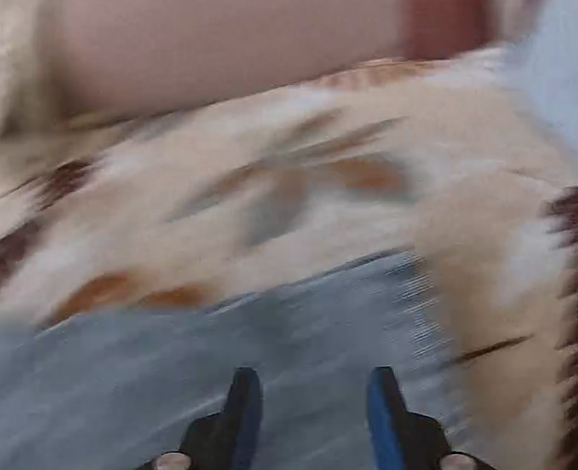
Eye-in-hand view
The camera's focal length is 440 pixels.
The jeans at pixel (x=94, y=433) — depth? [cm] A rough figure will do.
roughly 17 centimeters
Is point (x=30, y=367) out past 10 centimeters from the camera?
yes
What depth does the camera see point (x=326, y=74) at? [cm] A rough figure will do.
roughly 42 centimeters
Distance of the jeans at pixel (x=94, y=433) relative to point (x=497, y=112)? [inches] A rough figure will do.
roughly 13 inches
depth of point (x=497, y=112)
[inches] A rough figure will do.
roughly 12 inches
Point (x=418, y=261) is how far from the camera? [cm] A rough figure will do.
roughly 21 centimeters
